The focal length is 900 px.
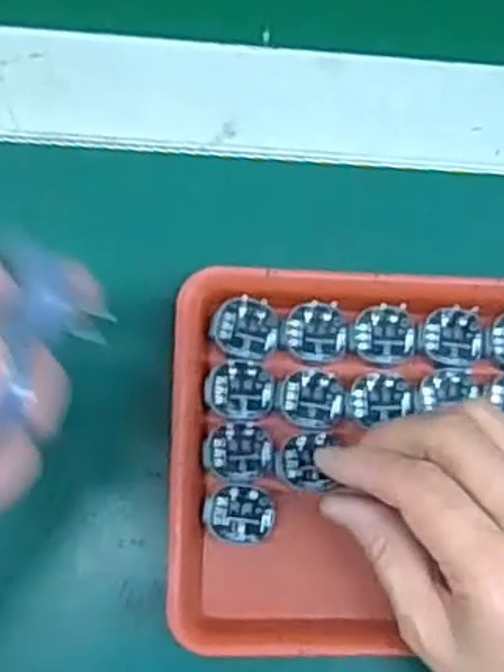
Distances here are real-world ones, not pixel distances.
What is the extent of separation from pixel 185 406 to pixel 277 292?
0.062 m

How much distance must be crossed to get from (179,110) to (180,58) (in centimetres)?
2.2

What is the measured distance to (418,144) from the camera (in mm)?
414

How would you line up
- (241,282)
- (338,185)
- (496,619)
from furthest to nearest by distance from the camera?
1. (338,185)
2. (241,282)
3. (496,619)

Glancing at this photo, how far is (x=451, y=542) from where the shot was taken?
0.925 feet

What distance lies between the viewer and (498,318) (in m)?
0.386

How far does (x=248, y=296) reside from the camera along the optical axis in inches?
15.16

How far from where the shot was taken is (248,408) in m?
0.378

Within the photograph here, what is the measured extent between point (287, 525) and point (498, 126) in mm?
204

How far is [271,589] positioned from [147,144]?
0.667 feet

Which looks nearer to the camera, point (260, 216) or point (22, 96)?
point (22, 96)

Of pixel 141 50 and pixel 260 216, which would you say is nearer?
pixel 141 50

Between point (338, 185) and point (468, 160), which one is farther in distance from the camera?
point (338, 185)

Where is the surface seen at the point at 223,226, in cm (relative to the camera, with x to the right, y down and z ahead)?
(-1.6, -6.4, 54.2)

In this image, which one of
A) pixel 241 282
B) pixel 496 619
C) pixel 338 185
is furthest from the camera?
pixel 338 185

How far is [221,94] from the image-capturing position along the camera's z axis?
0.412 m

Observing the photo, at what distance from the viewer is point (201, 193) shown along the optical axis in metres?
0.534

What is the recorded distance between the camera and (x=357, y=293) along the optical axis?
38.3 cm

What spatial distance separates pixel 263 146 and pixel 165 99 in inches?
1.85

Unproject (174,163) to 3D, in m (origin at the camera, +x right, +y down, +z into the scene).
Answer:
(-0.043, -0.097, 0.530)

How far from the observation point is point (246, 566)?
37.2 centimetres

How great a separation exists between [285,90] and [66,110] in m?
0.096

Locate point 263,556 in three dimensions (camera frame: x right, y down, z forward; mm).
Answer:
(5, 93, 372)
